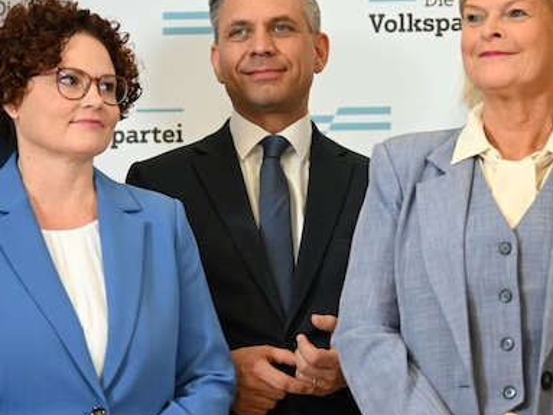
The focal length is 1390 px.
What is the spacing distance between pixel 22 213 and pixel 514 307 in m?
0.99

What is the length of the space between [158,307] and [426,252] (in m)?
0.55

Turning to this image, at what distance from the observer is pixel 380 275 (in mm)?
2820

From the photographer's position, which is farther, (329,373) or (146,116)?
(146,116)

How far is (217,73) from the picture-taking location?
12.3ft

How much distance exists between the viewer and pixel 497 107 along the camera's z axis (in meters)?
2.91

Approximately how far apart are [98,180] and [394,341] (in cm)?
73

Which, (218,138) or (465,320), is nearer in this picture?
(465,320)

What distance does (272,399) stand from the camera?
10.7 ft

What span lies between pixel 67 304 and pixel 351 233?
3.01ft

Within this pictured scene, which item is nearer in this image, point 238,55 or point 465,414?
point 465,414

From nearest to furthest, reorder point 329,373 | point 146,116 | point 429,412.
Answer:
point 429,412 → point 329,373 → point 146,116

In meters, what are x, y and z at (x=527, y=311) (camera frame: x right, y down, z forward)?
(0.49, 0.20, 2.71)

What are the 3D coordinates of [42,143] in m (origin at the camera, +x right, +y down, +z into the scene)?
(-0.49, -0.13, 2.87)

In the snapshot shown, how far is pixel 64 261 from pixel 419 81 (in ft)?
6.10

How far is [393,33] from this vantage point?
4.38 metres

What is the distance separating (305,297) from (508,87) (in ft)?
2.56

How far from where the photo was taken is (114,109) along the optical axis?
2921 mm

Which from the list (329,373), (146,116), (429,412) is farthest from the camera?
(146,116)

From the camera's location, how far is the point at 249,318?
11.0 ft

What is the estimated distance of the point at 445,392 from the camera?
2698 millimetres

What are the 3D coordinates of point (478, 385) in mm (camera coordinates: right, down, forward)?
(389, 342, 2690)

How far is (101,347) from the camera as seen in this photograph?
9.08 ft
